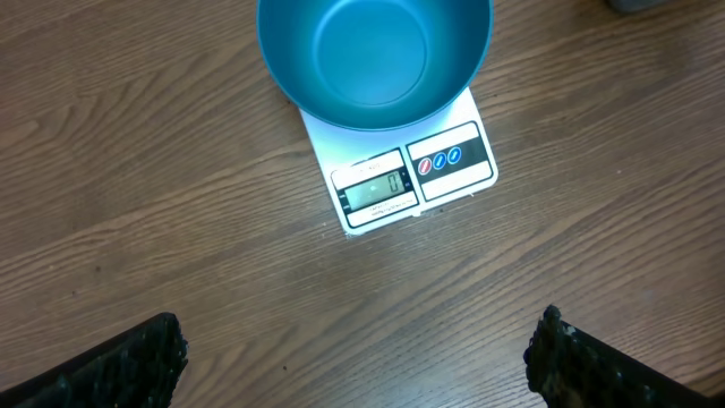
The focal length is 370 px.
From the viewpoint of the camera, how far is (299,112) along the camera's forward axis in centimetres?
36.0

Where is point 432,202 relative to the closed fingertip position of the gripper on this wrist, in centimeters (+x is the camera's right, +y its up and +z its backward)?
(6.4, 3.6, -24.4)

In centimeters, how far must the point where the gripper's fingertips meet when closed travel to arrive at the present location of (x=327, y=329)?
27.1

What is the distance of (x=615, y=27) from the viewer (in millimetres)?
358

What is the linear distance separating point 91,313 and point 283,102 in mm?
278

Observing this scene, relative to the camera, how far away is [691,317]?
1.132 ft

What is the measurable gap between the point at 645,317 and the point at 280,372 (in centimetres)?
35.1

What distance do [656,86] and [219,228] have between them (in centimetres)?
44.7

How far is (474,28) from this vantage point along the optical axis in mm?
279

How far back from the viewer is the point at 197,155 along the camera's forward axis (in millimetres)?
360

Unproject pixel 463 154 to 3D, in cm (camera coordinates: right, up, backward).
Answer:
(9.1, 4.6, -33.7)

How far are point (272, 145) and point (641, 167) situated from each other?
0.358 meters

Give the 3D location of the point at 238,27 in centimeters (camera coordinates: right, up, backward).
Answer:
(-12.5, 17.7, -36.5)

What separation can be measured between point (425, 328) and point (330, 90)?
23.7cm

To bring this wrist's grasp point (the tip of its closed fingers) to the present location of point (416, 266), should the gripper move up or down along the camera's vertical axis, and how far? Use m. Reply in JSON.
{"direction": "down", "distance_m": 0.025}

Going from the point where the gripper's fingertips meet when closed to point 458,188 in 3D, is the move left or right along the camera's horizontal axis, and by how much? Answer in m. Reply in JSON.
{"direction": "right", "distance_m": 0.088}

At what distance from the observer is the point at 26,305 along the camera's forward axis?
14.00 inches

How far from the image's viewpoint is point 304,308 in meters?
0.352

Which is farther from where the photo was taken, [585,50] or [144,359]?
[585,50]

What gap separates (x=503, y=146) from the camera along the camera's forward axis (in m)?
0.355

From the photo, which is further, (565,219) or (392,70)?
(565,219)

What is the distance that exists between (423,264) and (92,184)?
33.4cm

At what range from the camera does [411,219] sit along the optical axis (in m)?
0.354

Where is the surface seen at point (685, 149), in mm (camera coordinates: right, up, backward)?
(311, 54, -352)

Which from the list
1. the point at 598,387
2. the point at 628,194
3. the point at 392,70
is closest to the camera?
the point at 598,387

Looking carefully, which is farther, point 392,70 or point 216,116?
point 216,116

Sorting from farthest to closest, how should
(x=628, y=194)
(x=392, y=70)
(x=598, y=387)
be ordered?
1. (x=628, y=194)
2. (x=392, y=70)
3. (x=598, y=387)
